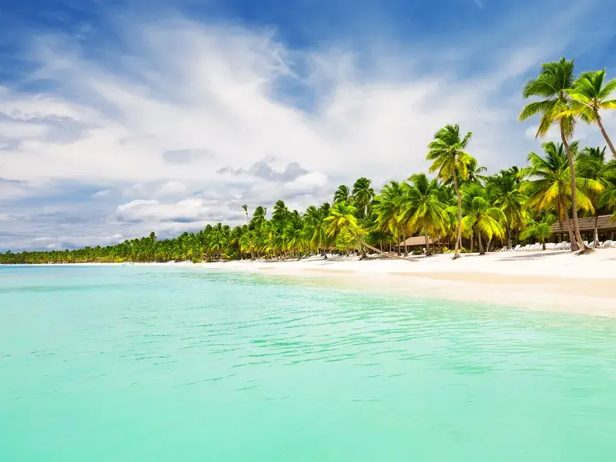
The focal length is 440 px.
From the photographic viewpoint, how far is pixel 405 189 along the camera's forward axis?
154ft

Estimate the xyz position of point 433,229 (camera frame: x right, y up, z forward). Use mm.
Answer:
(13951, 150, 49029)

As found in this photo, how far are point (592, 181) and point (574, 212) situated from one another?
911 cm

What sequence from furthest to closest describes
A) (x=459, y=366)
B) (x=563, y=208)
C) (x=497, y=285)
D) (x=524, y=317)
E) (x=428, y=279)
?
(x=563, y=208)
(x=428, y=279)
(x=497, y=285)
(x=524, y=317)
(x=459, y=366)

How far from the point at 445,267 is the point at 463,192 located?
1547 centimetres

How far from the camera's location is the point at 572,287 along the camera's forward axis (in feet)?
61.5

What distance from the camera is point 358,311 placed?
48.3 feet

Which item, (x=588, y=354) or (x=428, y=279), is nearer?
(x=588, y=354)

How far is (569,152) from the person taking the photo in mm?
28850

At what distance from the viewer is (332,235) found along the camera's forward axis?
6046 cm

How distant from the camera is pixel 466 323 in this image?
11.4 m

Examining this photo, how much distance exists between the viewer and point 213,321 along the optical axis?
1368 cm

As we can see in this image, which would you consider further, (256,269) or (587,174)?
(256,269)

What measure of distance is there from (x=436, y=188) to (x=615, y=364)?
149ft

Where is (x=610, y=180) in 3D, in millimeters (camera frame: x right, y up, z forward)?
(31470, 5253, 45769)

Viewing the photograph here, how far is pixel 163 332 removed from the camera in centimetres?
1199

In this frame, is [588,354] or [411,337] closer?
[588,354]

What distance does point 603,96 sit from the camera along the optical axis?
81.4 ft

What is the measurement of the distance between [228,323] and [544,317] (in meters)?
8.78

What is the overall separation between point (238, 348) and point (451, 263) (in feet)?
101

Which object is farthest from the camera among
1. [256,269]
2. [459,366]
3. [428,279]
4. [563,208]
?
[256,269]

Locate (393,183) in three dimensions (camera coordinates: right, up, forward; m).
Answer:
(10.46, 5.86, 54.10)

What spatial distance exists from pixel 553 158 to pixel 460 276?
1586 centimetres
